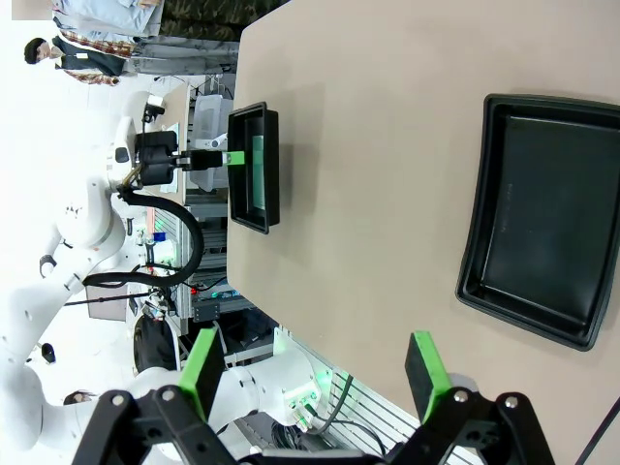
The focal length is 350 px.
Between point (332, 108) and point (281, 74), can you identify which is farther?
point (281, 74)

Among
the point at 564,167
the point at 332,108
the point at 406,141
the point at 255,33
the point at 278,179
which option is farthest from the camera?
the point at 255,33

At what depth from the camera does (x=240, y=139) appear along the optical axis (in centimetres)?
61.6

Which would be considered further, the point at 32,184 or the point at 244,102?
the point at 32,184

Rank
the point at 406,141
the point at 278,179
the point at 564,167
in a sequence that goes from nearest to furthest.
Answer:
the point at 564,167
the point at 406,141
the point at 278,179

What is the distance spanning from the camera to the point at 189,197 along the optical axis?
5.531 feet

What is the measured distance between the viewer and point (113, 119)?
2.439m

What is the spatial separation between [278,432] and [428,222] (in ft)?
2.740

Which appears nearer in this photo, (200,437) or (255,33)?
(200,437)

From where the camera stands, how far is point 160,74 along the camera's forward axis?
7.216 ft

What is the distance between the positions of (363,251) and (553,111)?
281 millimetres

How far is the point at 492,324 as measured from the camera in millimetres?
300

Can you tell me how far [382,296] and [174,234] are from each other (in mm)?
1482

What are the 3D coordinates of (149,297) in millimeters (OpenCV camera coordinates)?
(-1026, 355, 2050)

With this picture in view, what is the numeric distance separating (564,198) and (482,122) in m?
0.108

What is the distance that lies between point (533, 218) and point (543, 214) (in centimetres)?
1.1

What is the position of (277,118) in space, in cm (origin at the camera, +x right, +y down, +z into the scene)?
(-5.1, -19.9, 53.1)

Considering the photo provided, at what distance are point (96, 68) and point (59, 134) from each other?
70.8cm

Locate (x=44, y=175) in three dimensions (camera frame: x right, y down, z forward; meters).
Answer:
(-2.107, -0.531, 2.144)

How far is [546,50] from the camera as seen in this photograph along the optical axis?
0.222 meters

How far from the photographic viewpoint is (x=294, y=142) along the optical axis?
53.9 cm

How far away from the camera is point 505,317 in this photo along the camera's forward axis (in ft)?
0.855

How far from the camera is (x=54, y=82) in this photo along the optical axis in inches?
78.74
